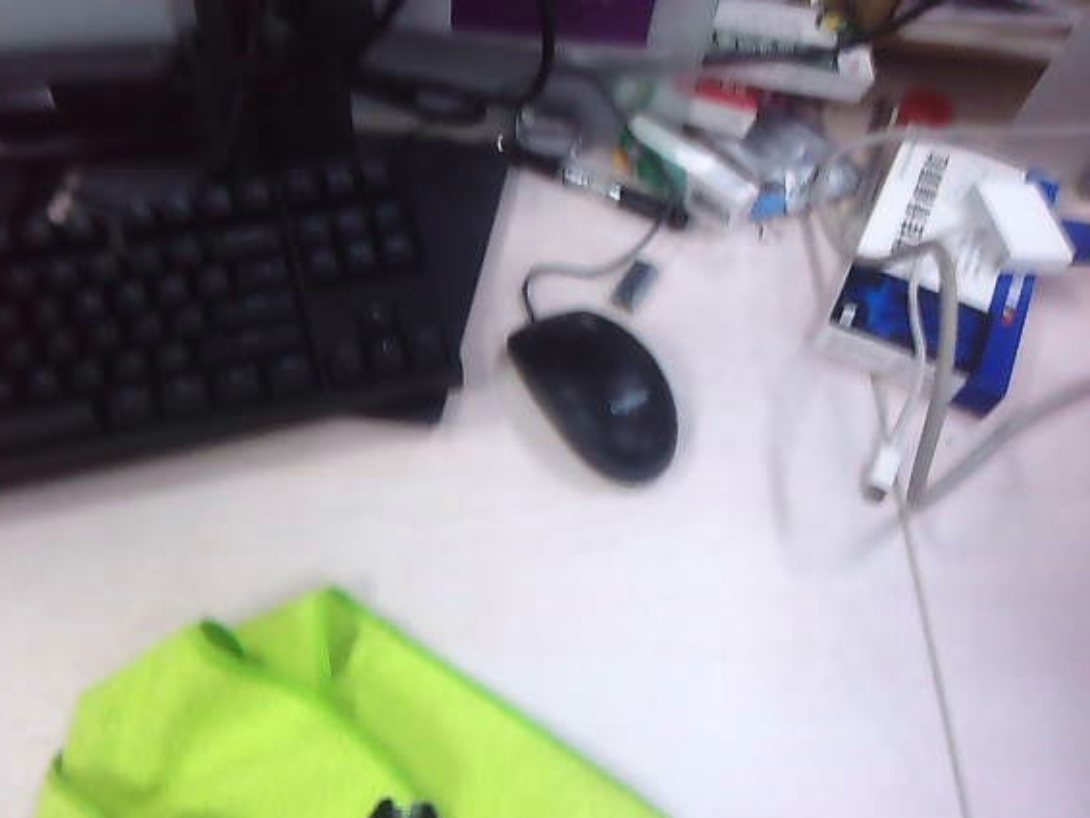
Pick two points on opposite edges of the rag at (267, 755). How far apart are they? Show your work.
Actual span ~ 20.4 cm
Endpoints: (56, 755), (582, 755)
Span in the image = 582 - 56 = 526 px
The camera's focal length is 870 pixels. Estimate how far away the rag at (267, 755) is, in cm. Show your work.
Depth = focal length * actual span / span in the image = 870 * 20.4 / 526 = 33.7 cm
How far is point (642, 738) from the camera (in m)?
0.370
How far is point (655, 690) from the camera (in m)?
0.381
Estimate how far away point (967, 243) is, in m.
0.500
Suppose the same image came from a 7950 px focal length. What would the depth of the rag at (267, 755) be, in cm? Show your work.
Depth = focal length * actual span / span in the image = 7950 * 20.4 / 526 = 308.3 cm
